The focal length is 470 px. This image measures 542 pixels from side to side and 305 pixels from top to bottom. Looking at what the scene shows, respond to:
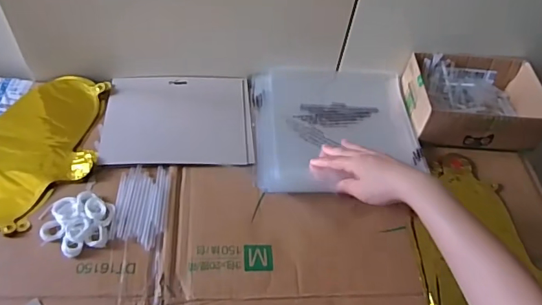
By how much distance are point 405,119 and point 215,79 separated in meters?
0.292

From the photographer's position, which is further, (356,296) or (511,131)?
(511,131)

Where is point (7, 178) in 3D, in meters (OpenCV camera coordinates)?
(-0.326, 0.032, 0.580)

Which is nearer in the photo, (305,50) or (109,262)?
(109,262)

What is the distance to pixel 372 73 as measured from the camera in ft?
2.462

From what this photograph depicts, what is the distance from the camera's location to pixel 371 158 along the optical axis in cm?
54.9

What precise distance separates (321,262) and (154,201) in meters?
0.218

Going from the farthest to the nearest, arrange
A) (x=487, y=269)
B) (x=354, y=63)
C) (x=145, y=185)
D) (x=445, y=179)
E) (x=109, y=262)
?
(x=354, y=63) → (x=445, y=179) → (x=145, y=185) → (x=109, y=262) → (x=487, y=269)

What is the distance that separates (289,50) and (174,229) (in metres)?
0.318

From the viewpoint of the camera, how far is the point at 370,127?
67.9 cm

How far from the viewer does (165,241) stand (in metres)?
0.555

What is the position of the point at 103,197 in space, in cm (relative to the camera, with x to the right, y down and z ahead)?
(-20.5, 5.5, 57.5)

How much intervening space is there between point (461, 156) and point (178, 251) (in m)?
0.422

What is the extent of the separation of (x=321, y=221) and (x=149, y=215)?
21.2 centimetres

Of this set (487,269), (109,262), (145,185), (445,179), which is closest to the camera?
(487,269)

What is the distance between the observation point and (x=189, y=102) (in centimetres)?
68.9

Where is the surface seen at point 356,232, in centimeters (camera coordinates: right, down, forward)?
(10.5, 9.8, 57.7)

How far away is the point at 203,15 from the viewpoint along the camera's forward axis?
0.688 meters

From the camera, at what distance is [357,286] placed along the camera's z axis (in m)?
0.542

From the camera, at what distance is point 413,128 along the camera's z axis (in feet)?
2.236

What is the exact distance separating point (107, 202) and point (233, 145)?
18.2 cm

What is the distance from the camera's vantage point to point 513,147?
2.242 ft

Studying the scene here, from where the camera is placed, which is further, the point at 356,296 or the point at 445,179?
the point at 445,179
